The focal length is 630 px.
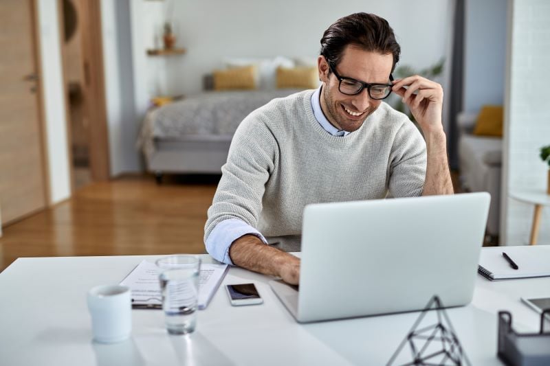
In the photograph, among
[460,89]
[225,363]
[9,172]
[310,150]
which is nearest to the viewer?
[225,363]

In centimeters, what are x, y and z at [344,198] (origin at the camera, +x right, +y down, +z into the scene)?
(19, 4, 171)

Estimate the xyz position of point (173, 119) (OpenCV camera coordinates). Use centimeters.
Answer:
(-86, -53, 536)

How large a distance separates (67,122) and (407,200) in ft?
14.4

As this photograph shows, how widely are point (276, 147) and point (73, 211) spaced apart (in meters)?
3.17

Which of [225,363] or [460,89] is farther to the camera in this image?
[460,89]

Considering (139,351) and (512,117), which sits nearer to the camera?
(139,351)

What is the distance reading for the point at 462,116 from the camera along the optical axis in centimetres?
534

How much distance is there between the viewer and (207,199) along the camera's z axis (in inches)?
194

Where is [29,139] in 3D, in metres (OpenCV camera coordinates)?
(-1.70, -0.30, 4.39)

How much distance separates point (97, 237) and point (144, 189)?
4.95 ft

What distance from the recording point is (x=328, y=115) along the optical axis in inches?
65.3

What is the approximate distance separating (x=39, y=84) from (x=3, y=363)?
3928 mm

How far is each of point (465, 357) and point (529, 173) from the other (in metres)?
2.71

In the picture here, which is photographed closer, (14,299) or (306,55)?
(14,299)

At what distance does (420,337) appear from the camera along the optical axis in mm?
961

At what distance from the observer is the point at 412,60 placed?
6.73m

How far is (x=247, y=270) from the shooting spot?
1.31 meters

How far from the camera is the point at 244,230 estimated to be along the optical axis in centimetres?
139

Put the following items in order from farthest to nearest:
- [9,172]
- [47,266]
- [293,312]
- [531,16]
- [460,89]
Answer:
[460,89], [9,172], [531,16], [47,266], [293,312]

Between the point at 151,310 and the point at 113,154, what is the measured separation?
4.89 metres

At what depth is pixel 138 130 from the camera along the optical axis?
6.00 metres

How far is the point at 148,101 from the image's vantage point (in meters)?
6.19
